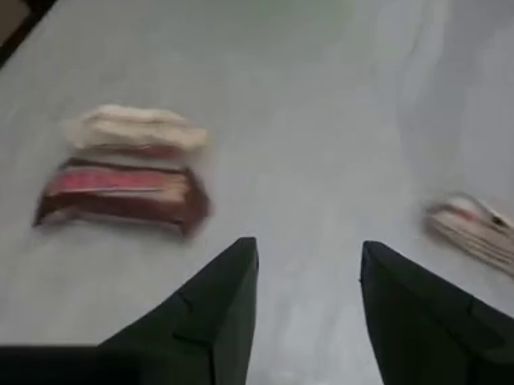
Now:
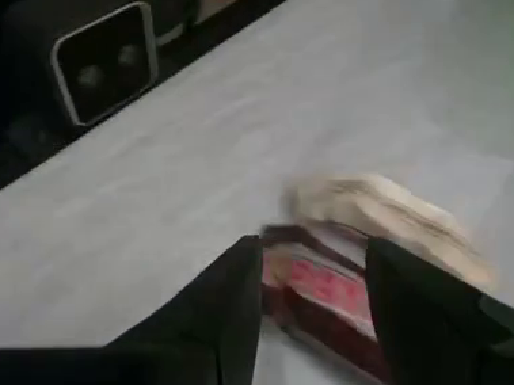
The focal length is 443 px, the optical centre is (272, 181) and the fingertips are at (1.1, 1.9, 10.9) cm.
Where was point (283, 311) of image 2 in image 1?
[64, 205]
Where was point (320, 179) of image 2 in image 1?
[78, 122]
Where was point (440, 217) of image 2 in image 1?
[156, 114]
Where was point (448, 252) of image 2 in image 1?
[169, 133]
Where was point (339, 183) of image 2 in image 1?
[87, 120]
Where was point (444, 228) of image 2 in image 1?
[161, 119]
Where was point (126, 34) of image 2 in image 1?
out of view
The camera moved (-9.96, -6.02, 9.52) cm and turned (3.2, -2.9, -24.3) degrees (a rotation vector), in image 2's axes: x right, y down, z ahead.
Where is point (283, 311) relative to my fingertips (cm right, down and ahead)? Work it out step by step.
Same point in image 1: (64, 205)
Lens distortion: small
Corrected for the turn = (64, 205) rotated by (-3.2, 2.9, 24.3) degrees = (94, 147)
Shift in x = 94 - 283 = -189 px
Pixels from centre = 94 - 272 = -178 px
Depth = (focal length · move right - pixels from centre · move ahead) / shift = (443 · (-9.96) - (-178) · 9.52) / (-189) = (-4412.28 - (-1694.56)) / (-189) = -2717.72 / (-189) = 14.4 cm
Right of the camera = (x - centre x) · depth / focal length = (283 - 272) · 14.4 / 443 = 0.4 cm
Down from the camera = (y - centre y) · depth / focal length = (311 - 181) · 14.4 / 443 = 4.2 cm
From the fingertips = (right, down, depth) - fingertips = (0.4, 4.2, 14.4) - (1.1, 1.9, 10.9) = (-0.7, 2.3, 3.5) cm
Would the fingertips close on that exact spot? no
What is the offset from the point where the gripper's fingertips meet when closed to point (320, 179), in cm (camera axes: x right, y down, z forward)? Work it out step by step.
Same point in image 1: (78, 122)
Lens distortion: small
Corrected for the turn = (78, 122) rotated by (-3.2, 2.9, 24.3) degrees = (140, 79)
Shift in x = 140 - 320 = -180 px
Pixels from centre = 140 - 272 = -132 px
Depth = (focal length · move right - pixels from centre · move ahead) / shift = (443 · (-9.96) - (-132) · 9.52) / (-180) = (-4412.28 - (-1256.64)) / (-180) = -3155.64 / (-180) = 17.5 cm
Right of the camera = (x - centre x) · depth / focal length = (320 - 272) · 17.5 / 443 = 1.9 cm
Down from the camera = (y - centre y) · depth / focal length = (179 - 181) · 17.5 / 443 = -0.1 cm
From the fingertips = (right, down, depth) - fingertips = (1.9, -0.1, 17.5) - (1.1, 1.9, 10.9) = (0.8, -2.0, 6.6) cm
Would the fingertips close on that exact spot? no
